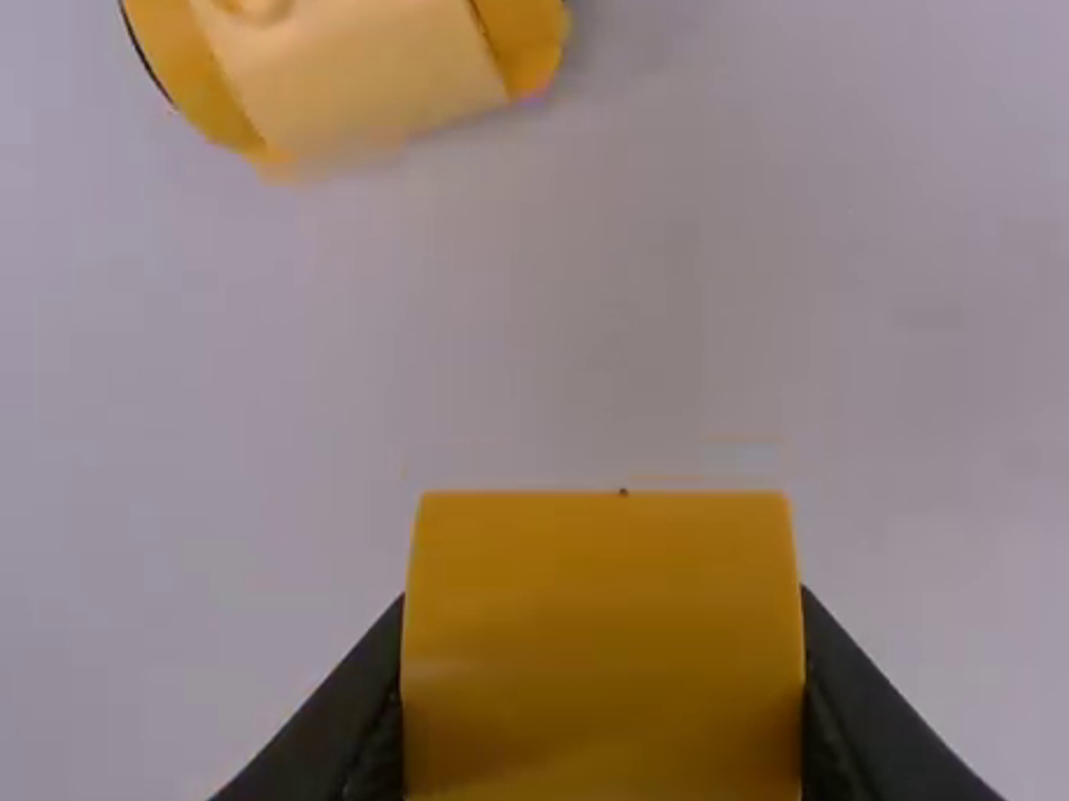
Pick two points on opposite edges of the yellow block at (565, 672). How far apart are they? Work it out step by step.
Actual size: about 3.3 cm
Edges: (401, 672), (802, 672)
Size in pixels = 802 - 401 = 401 px
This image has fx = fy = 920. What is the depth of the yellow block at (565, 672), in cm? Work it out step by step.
Distance from the camera = focal length * actual size / size in pixels = 920 * 3.3 / 401 = 7.6 cm
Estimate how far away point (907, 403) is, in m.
0.174
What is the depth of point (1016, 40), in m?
0.154
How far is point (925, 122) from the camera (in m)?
0.158
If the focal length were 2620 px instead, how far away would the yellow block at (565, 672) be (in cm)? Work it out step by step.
Distance from the camera = focal length * actual size / size in pixels = 2620 * 3.3 / 401 = 21.6 cm
